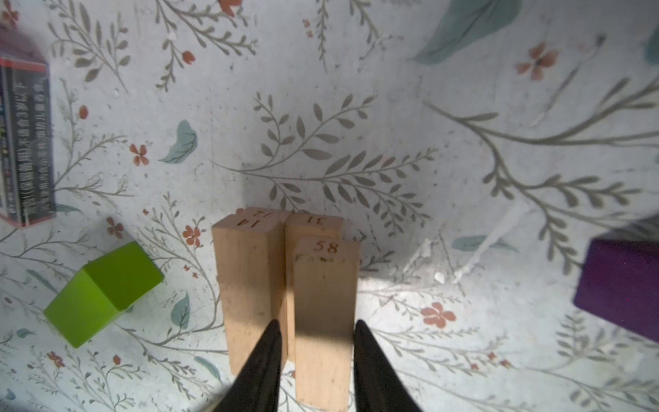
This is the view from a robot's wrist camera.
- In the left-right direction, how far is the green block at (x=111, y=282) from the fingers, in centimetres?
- Probably 11.1 cm left.
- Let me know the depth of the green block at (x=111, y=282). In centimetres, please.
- 12.6 cm from the camera.
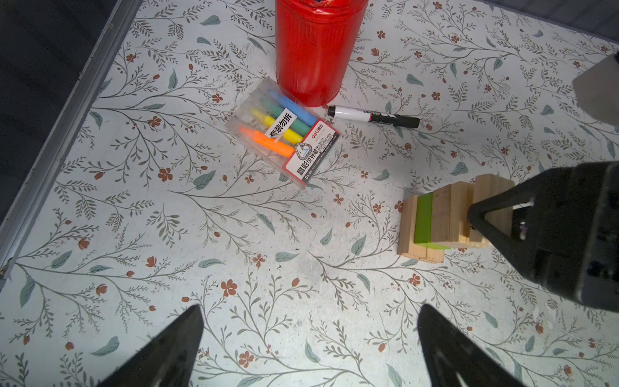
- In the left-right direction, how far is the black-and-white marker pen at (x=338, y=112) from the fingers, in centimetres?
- Probably 4.8 cm right.
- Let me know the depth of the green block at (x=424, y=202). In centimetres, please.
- 28.0 cm from the camera.
